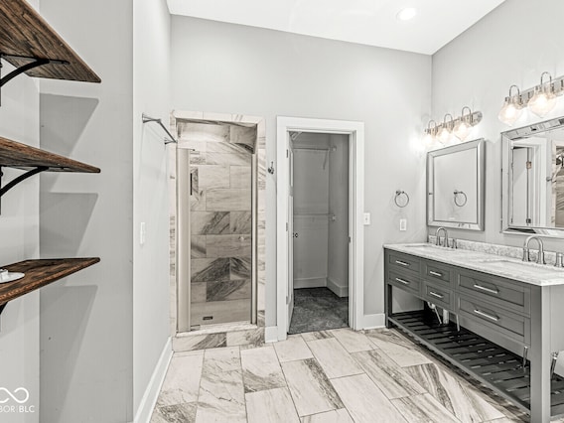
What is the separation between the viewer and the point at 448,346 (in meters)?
2.63

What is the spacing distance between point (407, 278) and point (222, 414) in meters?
1.92

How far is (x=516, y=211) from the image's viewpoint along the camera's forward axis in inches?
97.2

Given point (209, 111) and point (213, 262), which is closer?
point (209, 111)

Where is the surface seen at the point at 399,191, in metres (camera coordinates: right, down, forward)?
(1.24, -0.21, 3.39)

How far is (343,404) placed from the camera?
2049 mm

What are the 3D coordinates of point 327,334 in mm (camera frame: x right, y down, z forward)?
(447, 1204, 3189)

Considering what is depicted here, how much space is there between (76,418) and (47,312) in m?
0.53

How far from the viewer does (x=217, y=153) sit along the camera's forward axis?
3.38 metres

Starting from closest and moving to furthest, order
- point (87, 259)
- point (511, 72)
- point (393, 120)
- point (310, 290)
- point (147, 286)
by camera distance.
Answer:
point (87, 259) < point (147, 286) < point (511, 72) < point (393, 120) < point (310, 290)

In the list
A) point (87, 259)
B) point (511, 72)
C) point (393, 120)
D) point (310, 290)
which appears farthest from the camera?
point (310, 290)

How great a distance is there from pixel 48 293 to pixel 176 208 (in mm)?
1434

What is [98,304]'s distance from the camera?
5.32 ft

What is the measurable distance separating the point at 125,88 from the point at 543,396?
2.76 m

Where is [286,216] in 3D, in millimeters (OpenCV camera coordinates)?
(46, 52, 3096)

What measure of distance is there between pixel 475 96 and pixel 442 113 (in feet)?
1.34

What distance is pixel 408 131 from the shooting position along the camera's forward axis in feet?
11.2

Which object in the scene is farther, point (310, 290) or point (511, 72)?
point (310, 290)

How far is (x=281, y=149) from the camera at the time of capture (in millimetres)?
3047

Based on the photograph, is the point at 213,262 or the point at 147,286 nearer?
the point at 147,286

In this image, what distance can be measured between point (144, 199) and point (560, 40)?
295 cm

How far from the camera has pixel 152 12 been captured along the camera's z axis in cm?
214

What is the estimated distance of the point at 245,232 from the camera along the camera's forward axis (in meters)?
3.49
